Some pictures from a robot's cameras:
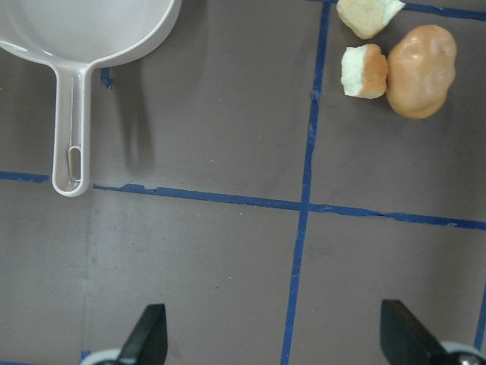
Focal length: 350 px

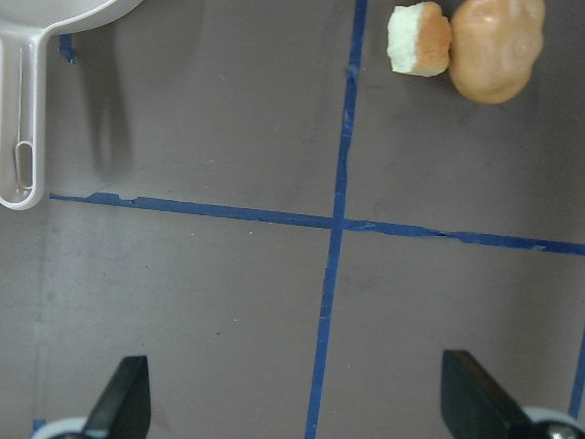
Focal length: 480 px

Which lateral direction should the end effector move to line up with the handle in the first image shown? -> left
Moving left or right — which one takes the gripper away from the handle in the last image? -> right
